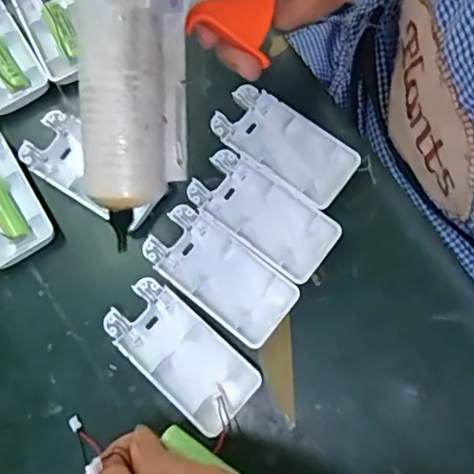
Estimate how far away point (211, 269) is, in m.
0.34
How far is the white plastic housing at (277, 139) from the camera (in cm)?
36.3
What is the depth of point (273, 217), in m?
0.34
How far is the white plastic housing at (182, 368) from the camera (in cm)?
33.1
